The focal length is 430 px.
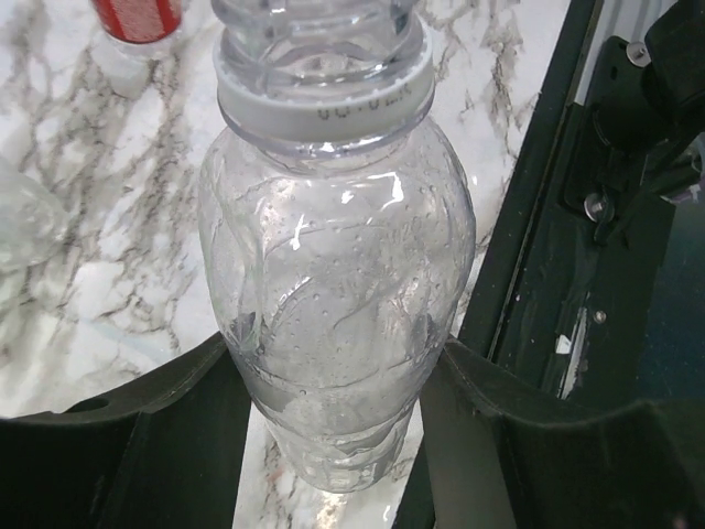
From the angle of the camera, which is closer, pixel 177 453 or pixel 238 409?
pixel 177 453

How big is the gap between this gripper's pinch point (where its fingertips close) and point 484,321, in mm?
234

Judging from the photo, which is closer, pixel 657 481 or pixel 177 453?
pixel 657 481

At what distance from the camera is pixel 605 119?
393 mm

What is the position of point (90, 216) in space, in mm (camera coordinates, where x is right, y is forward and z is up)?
(-189, 306, 38)

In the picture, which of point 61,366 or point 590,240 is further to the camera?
point 590,240

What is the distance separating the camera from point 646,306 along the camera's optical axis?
0.379 m

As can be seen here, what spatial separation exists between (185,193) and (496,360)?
0.276 m

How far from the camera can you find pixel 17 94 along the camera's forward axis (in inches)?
12.30

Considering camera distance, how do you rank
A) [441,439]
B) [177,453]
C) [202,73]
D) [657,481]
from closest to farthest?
[657,481] < [177,453] < [441,439] < [202,73]

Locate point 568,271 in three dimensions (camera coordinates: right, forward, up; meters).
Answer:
(0.186, 0.374, -0.002)

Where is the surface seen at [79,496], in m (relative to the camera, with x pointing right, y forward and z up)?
(-0.037, 0.057, -0.030)

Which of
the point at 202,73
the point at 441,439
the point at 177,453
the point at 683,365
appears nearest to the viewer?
the point at 177,453

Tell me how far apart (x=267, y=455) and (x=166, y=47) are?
0.317m

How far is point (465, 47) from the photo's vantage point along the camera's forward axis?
1.313ft

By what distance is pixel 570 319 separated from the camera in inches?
14.36

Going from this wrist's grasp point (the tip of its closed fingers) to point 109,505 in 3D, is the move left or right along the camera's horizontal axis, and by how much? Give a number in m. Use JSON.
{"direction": "left", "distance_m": 0.030}

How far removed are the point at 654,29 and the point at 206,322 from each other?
0.386 meters

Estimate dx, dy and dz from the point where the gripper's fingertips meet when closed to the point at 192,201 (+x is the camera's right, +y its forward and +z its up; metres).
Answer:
(-0.116, 0.173, 0.070)

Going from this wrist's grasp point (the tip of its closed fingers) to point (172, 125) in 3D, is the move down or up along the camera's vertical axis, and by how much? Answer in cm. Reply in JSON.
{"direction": "up", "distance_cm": 13.0}

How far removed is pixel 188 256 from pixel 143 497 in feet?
0.868

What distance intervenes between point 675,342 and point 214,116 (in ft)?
1.443

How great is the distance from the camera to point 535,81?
1.342 ft

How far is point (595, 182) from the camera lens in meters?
0.390

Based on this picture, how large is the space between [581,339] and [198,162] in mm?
342

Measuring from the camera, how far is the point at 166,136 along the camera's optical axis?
0.328 meters

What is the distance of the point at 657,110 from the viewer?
1.126 feet
